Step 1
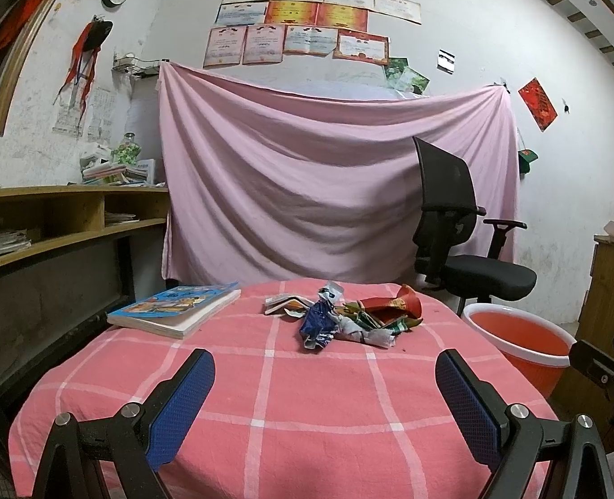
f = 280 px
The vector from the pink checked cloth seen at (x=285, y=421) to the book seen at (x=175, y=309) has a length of 217 mm.
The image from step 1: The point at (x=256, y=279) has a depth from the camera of 1184 mm.
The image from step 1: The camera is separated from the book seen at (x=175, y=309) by 320 mm.
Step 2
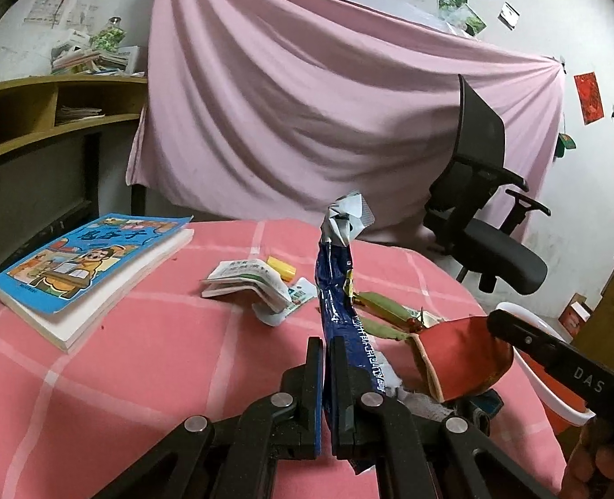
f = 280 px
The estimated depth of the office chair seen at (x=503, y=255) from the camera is 598 mm.
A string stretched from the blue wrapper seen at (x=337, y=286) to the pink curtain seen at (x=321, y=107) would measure 885 mm.
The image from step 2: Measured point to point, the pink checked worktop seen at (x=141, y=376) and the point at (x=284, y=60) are 991 mm apart.
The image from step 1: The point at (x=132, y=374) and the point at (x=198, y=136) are 1121 mm apart.
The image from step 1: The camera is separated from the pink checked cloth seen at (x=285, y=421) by 175 mm.
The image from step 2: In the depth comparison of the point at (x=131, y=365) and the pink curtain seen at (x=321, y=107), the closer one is the point at (x=131, y=365).
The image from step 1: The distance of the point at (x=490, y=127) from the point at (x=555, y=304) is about 1391 mm.
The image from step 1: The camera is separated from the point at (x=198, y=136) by 1081 mm.
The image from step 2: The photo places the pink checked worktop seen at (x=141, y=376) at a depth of 124 mm.
